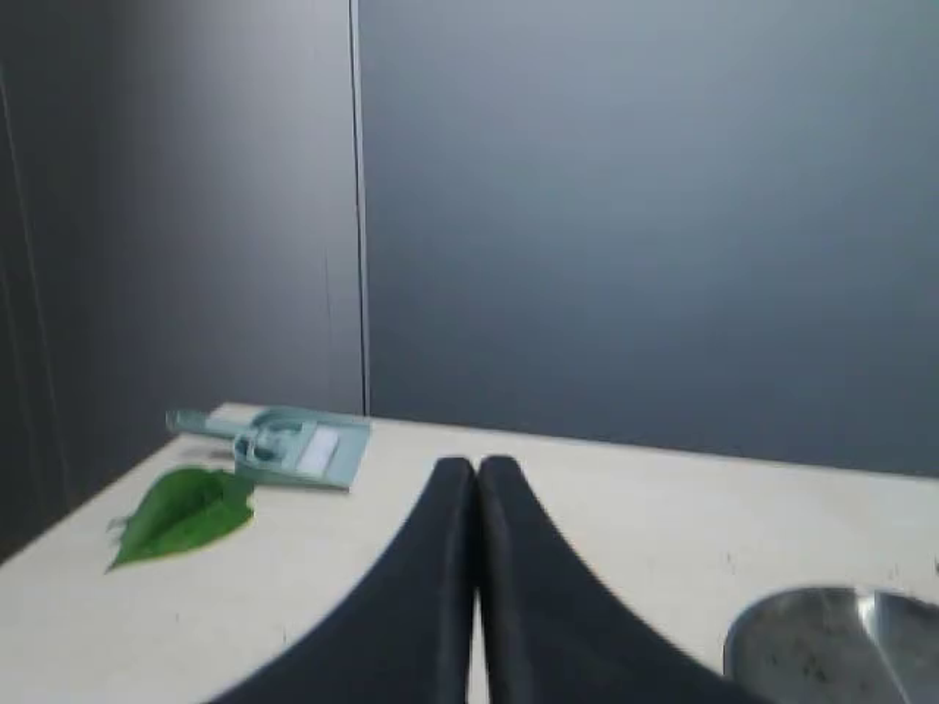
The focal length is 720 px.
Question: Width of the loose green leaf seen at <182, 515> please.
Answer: 6.4 centimetres

